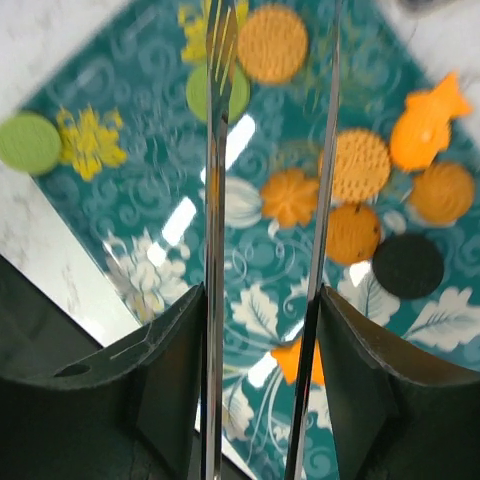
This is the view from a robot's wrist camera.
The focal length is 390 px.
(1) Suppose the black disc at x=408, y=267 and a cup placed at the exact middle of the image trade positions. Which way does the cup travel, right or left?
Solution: right
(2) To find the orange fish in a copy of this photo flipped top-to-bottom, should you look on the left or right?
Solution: right
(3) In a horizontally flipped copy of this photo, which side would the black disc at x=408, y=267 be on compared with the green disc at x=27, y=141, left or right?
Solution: left
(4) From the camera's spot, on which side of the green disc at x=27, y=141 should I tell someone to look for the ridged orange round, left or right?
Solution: right
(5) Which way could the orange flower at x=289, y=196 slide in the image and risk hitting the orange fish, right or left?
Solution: right
